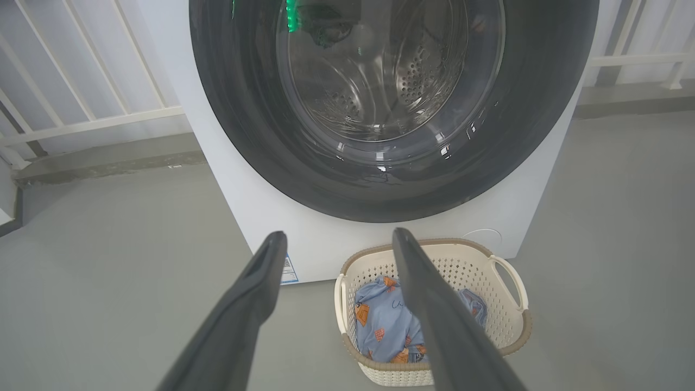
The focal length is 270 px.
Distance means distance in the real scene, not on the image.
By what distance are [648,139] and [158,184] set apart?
6.181ft

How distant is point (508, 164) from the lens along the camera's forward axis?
38.9cm

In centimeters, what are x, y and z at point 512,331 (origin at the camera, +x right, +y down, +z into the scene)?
(25.0, 21.4, 40.0)

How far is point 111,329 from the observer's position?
0.574 meters

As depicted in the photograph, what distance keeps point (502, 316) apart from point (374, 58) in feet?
1.495

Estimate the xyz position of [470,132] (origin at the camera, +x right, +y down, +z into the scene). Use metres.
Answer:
(0.181, -0.084, 0.391)

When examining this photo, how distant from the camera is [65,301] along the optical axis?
64.2 cm

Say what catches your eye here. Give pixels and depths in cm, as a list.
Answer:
- light-blue clothes (380, 326): 46.6 cm
- cream basket (513, 331): 39.7 cm
- white washing machine (261, 211): 47.1 cm
- white railing (92, 123): 111.7 cm

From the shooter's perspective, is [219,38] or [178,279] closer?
[219,38]

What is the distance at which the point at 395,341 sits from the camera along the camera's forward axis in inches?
17.17

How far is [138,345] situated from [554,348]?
0.799 metres

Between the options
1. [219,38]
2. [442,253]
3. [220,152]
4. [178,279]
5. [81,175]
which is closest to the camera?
[219,38]

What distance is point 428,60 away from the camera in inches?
15.44

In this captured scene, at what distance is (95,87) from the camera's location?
1.047 m

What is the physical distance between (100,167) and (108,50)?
1.565 ft

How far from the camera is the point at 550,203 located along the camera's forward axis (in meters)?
0.741

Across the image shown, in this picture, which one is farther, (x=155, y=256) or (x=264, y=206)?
(x=155, y=256)

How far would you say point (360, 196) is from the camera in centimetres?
42.8
